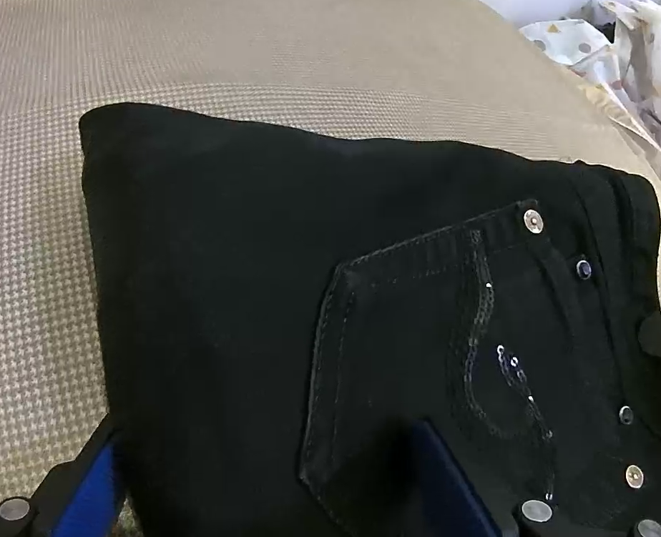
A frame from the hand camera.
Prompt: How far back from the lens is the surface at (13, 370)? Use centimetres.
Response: 10 cm

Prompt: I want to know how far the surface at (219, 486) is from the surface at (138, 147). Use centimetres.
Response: 9 cm

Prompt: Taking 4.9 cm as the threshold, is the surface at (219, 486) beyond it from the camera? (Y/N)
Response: Y

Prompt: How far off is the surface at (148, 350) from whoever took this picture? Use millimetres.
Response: 95 mm

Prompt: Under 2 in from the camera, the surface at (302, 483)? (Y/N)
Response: N

